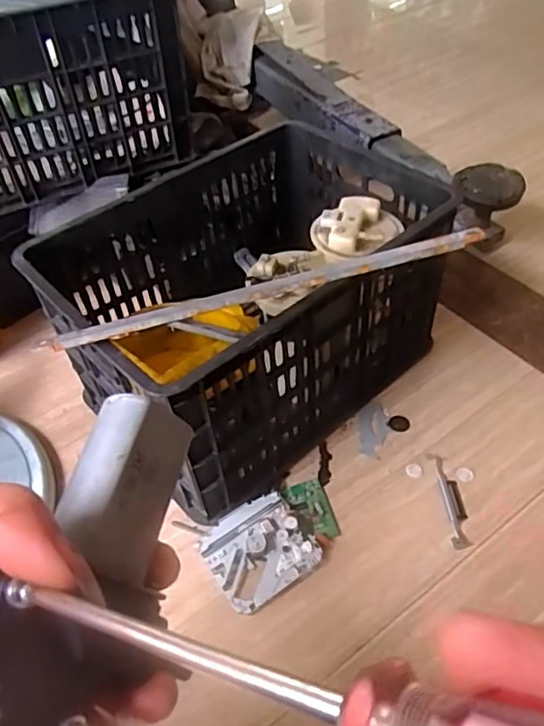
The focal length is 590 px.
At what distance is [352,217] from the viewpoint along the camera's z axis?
29.19 inches

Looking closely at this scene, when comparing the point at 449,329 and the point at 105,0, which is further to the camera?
the point at 449,329

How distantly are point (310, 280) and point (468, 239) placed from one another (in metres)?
0.161

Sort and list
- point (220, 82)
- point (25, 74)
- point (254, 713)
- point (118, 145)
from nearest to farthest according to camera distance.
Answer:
point (254, 713) < point (25, 74) < point (118, 145) < point (220, 82)

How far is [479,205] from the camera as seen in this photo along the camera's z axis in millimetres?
1035

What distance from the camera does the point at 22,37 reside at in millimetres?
729

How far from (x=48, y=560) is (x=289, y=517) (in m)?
0.600

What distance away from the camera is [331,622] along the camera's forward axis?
678 millimetres

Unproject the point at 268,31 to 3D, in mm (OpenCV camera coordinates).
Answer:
(-8, -875, 1551)

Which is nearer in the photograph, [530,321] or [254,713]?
[254,713]

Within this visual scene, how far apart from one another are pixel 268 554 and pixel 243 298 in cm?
32.6

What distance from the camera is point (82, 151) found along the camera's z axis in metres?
0.933

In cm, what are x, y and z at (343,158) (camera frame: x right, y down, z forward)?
(10.8, -30.8, 88.5)

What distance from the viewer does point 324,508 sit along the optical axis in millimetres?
772

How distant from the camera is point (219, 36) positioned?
1.603m

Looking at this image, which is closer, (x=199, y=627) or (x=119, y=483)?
(x=119, y=483)

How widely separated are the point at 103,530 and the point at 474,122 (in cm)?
157.2

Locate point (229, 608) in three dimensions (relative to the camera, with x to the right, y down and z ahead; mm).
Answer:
(-50, 287, 697)

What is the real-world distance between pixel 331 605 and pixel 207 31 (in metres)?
1.535

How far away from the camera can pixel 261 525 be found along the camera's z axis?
0.744 metres

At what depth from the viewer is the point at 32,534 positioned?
0.171 metres

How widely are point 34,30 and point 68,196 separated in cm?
25.7

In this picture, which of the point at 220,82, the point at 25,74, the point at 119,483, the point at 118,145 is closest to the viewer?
the point at 119,483
